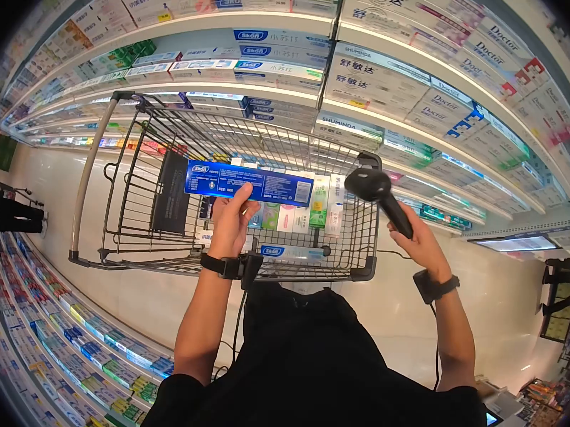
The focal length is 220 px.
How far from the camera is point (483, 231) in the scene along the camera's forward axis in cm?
96.4

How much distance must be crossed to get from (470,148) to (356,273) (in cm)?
53.0

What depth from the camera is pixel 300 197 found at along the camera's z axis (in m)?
0.41

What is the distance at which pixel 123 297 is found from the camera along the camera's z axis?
1212mm

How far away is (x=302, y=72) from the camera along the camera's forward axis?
0.47 metres

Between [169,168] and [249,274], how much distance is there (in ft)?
1.57

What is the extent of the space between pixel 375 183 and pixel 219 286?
1.024ft

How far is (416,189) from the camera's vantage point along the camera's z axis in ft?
2.96

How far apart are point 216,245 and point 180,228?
1.401 feet

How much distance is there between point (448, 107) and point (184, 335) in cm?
72.2

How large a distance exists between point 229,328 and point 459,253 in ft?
5.83

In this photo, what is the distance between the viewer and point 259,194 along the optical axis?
378 mm

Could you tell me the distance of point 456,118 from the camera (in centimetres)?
39.4

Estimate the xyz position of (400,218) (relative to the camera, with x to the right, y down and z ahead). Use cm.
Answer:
(20.4, 0.8, 34.9)

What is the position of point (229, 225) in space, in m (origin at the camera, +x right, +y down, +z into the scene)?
(-0.090, 0.019, 0.350)

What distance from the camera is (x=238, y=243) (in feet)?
1.21

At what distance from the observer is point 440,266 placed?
0.30 m

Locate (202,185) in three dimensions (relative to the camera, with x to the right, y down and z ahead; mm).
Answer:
(-137, -47, 342)
